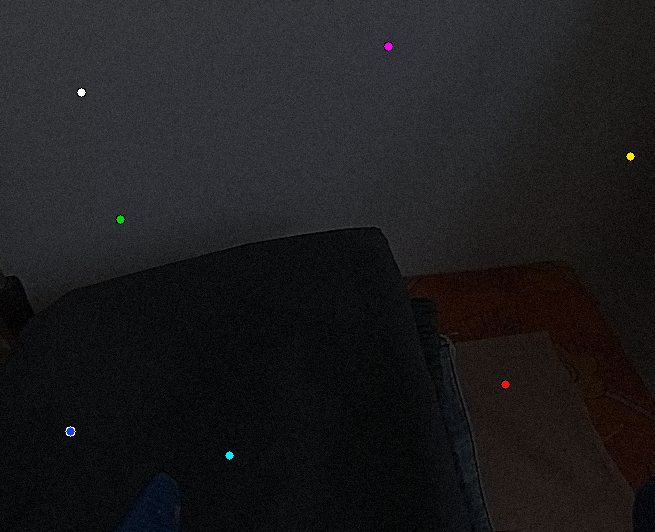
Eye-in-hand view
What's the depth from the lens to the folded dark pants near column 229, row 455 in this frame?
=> Approx. 9.8 in
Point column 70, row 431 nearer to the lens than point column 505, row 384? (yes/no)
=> Yes
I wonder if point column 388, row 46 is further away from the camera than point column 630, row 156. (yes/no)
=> No
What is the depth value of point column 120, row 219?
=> Approx. 16.3 in
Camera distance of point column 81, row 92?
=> Approx. 13.9 in
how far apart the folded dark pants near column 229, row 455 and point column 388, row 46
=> Approx. 10.6 in
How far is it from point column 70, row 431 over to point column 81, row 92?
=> Approx. 8.6 in
